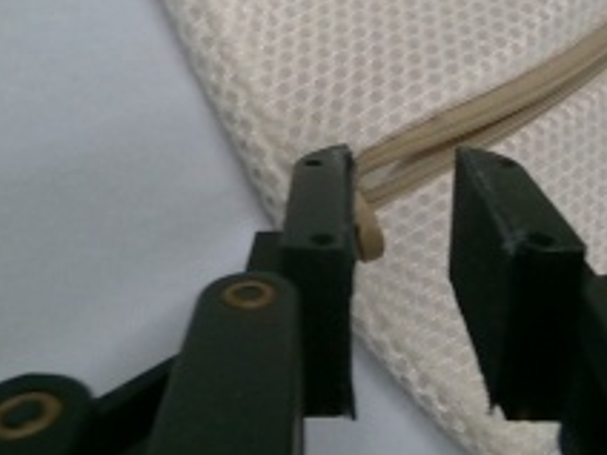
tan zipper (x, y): <579, 64>
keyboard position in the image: Not in frame.
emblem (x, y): No emblem in view.
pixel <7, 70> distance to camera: 128 millimeters.
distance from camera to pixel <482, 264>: 88 millimeters.
